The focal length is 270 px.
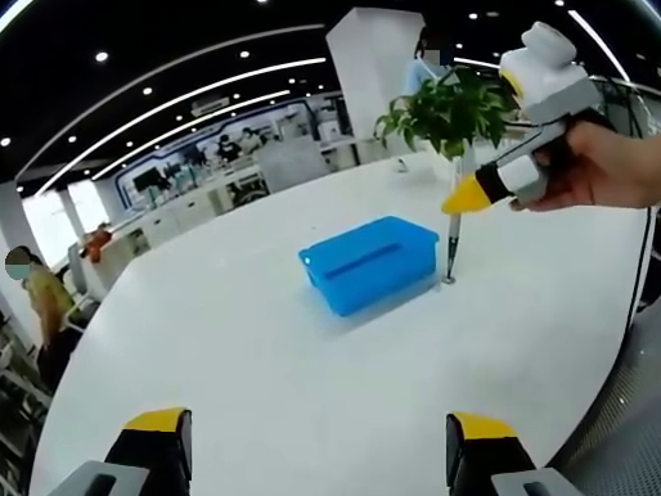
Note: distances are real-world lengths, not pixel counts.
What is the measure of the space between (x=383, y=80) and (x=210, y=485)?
3366 mm

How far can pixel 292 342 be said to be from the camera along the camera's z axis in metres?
0.305

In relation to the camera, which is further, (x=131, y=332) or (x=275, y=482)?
(x=131, y=332)

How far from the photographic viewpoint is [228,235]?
761 mm

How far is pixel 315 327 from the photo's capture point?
1.051ft

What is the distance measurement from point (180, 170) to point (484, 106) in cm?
554.1

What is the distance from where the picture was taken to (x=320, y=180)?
110.3 cm

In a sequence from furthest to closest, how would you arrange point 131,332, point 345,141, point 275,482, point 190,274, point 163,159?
1. point 163,159
2. point 345,141
3. point 190,274
4. point 131,332
5. point 275,482

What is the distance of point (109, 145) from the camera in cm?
398.5

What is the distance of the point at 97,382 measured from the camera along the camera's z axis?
29.7 cm

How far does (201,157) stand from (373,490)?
18.853 feet

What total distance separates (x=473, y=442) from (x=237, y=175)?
2969mm

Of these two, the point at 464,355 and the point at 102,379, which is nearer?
the point at 464,355

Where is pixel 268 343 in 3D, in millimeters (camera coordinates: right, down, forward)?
(-77, 117, 312)

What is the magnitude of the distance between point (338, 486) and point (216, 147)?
18.673 feet

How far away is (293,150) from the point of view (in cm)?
172.8

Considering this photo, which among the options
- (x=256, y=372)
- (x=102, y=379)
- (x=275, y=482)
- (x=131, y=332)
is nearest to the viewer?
(x=275, y=482)

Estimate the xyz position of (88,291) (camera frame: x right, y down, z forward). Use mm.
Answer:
(-1799, 249, 1401)

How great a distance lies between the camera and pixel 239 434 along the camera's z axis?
20.0cm

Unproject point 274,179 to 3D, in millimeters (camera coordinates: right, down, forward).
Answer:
(-353, -446, 1682)

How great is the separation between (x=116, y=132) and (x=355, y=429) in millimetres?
5542

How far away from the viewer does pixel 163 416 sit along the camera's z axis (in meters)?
0.077

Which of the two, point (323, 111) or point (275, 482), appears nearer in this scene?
point (275, 482)
